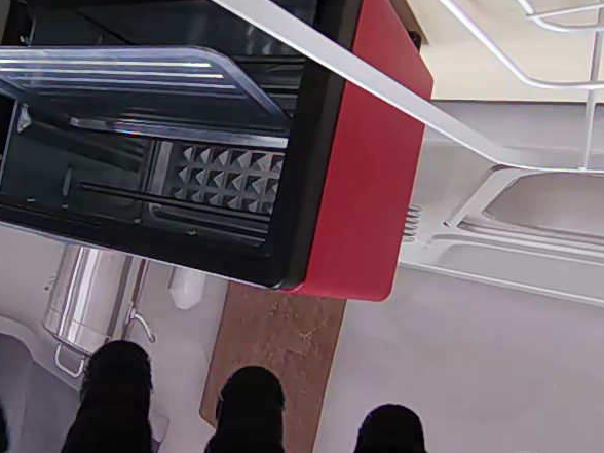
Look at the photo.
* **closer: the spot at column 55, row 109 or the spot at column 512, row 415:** spot at column 55, row 109
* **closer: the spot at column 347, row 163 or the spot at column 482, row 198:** spot at column 347, row 163
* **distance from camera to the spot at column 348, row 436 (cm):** 56.5
